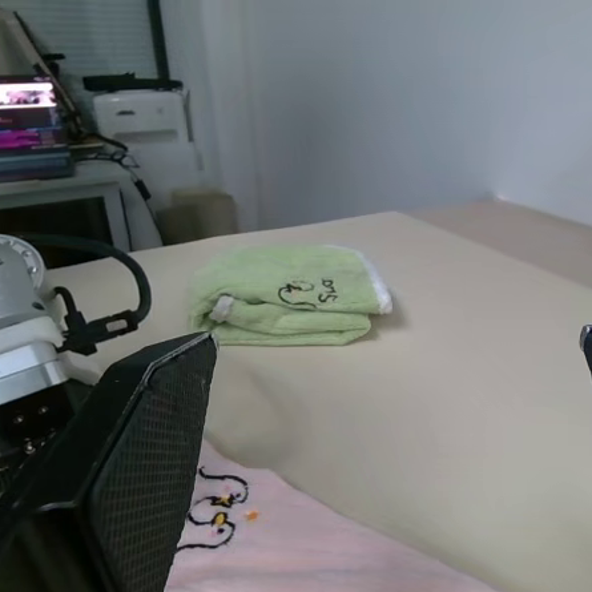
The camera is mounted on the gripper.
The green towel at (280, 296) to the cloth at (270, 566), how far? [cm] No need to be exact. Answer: Straight line: 24 centimeters.
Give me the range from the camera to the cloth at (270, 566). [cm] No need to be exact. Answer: The camera is 23 centimeters from the cloth at (270, 566).
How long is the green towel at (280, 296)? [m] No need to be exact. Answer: Looks like 0.17 meters.
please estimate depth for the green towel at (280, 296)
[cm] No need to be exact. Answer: 43 centimeters, roughly.
